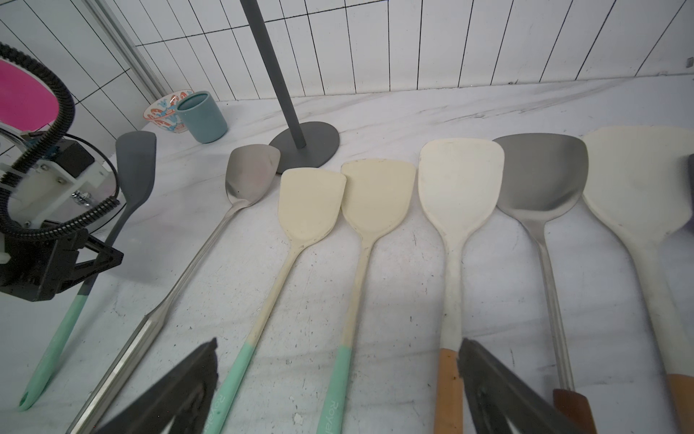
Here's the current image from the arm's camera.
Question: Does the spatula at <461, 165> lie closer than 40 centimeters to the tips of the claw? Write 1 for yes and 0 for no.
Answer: 1

